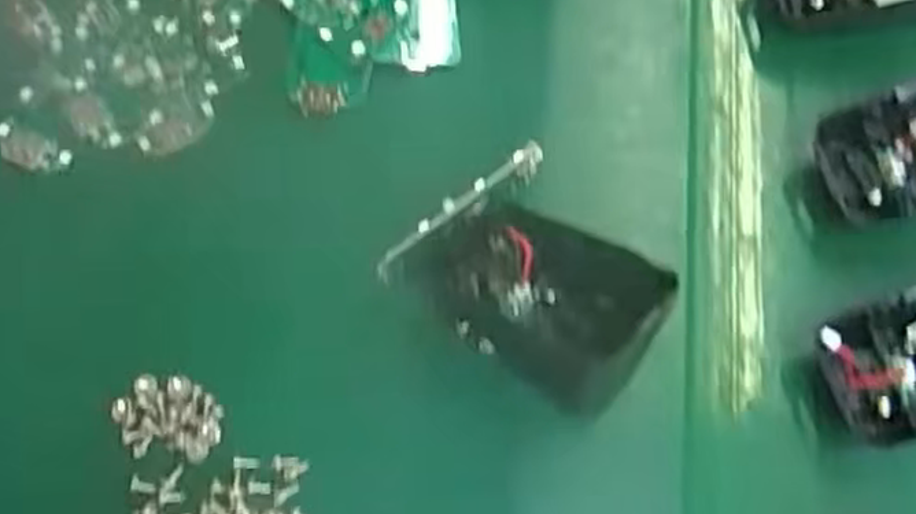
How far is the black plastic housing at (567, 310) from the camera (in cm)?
30.5
